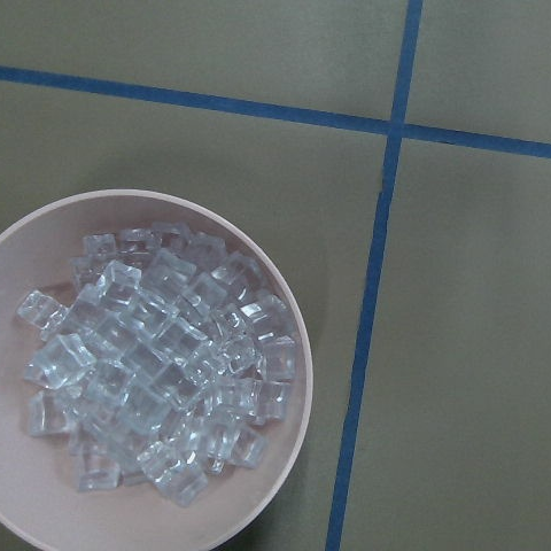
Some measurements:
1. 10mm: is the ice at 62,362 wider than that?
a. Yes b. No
a
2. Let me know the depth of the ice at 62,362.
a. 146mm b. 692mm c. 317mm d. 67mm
c
